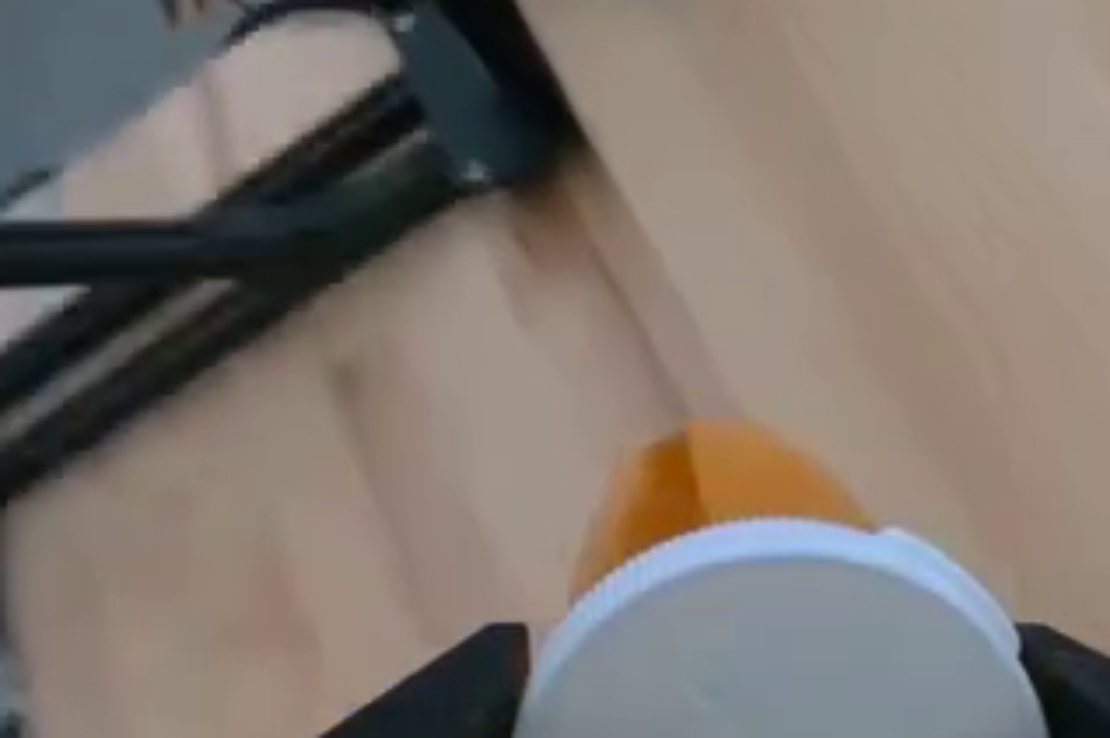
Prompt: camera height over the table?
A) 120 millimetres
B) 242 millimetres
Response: B

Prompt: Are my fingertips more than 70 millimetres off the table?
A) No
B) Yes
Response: B

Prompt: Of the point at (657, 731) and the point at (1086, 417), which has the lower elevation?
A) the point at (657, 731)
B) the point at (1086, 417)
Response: B

